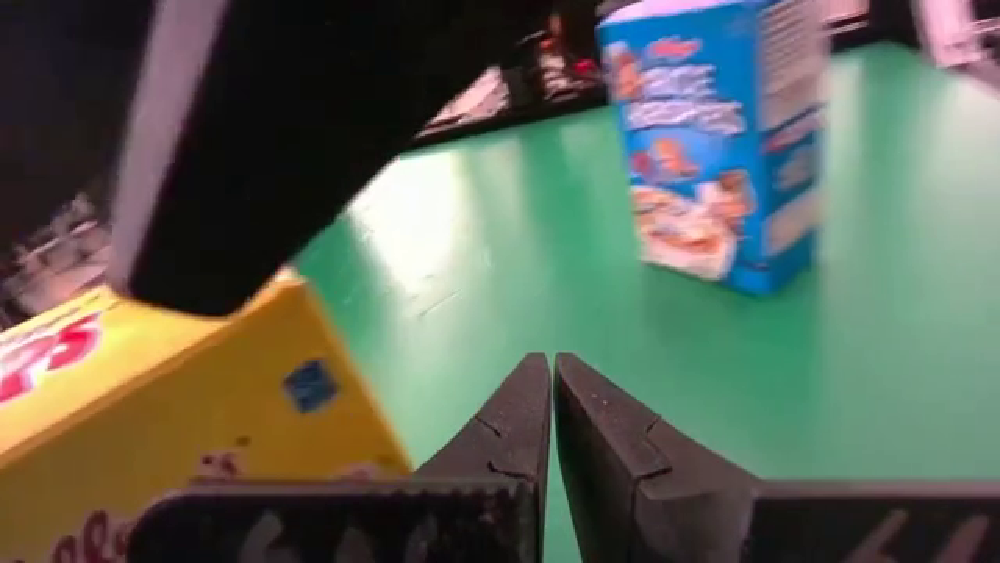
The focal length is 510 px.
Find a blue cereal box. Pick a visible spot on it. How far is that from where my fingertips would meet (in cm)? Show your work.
Where the fingertips would meet: at (551, 375), depth: about 11.0 cm
Blue cereal box: at (713, 63), depth: about 18.0 cm
Forward = object depth - fingertip depth = 18.0 - 11.0 = 7.0 cm
Right of the fingertips: about 6.4 cm
Down from the fingertips: about -9.9 cm
Distance = sqrt(forward^2 + right^2 + down^2) = sqrt(7.0^2 + 6.4^2 + (-9.9)^2) = 13.7 cm
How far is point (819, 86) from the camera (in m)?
0.19
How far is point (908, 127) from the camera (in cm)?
33.5
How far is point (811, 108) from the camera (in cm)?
19.0
